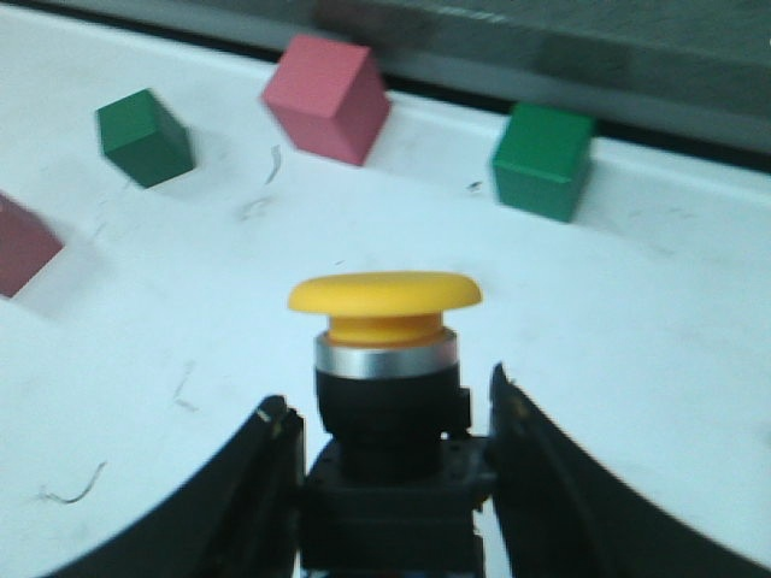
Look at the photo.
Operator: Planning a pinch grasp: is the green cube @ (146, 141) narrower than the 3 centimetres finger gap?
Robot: No
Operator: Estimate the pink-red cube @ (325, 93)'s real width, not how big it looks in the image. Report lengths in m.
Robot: About 0.085 metres
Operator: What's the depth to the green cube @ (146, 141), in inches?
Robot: About 16.8 inches
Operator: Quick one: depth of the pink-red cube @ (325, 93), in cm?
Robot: About 38.3 centimetres
